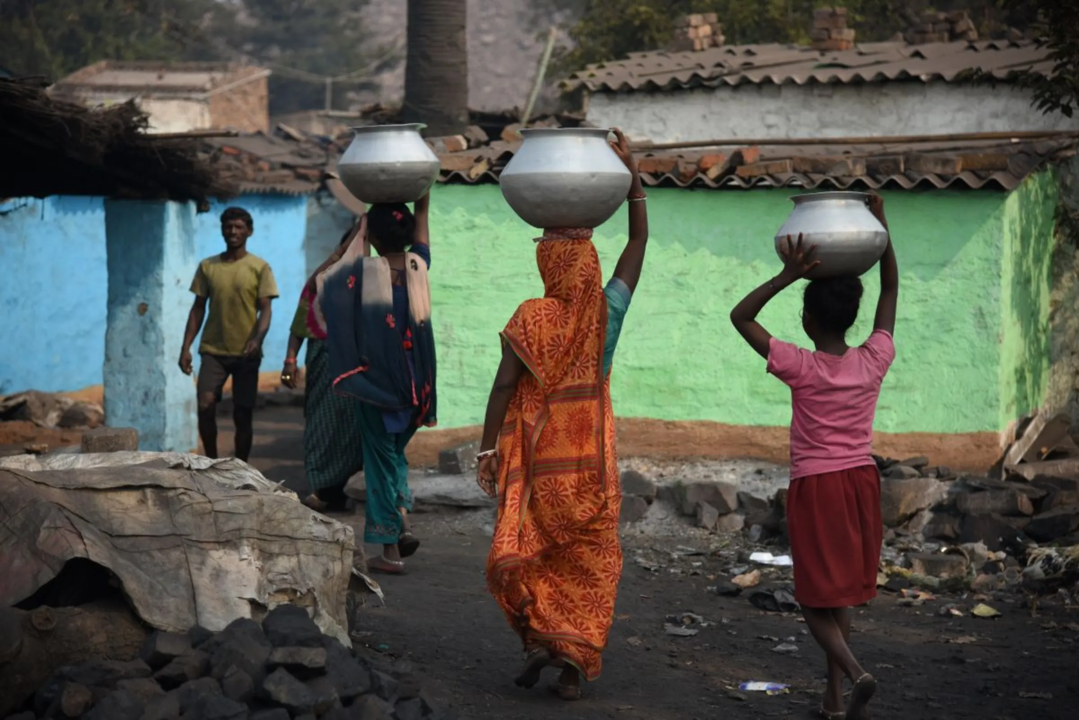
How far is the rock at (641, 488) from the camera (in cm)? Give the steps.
Opposite edges: (620, 478), (657, 491)
Real size ~ 25.3 cm
Size in pixels = sqrt((657 - 620)**2 + (491 - 478)**2) = 39 px
Focal length ~ 1350 px
Depth = focal length * real size / size in pixels = 1350 * 25.3 / 39 = 875.8 cm
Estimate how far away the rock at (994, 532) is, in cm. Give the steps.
Opposite edges: (960, 519), (1021, 534)
Real size ~ 37.2 cm
Size in pixels = sqrt((1021 - 960)**2 + (534 - 519)**2) = 63 px
Depth = focal length * real size / size in pixels = 1350 * 37.2 / 63 = 797.1 cm
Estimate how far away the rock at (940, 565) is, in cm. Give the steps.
Opposite edges: (907, 559), (967, 564)
Real size ~ 33.5 cm
Size in pixels = sqrt((967 - 907)**2 + (564 - 559)**2) = 60 px
Depth = focal length * real size / size in pixels = 1350 * 33.5 / 60 = 753.8 cm
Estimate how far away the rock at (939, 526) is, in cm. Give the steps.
Opposite edges: (922, 529), (960, 529)
Real size ~ 22.4 cm
Size in pixels = 960 - 922 = 38 px
Depth = focal length * real size / size in pixels = 1350 * 22.4 / 38 = 795.8 cm
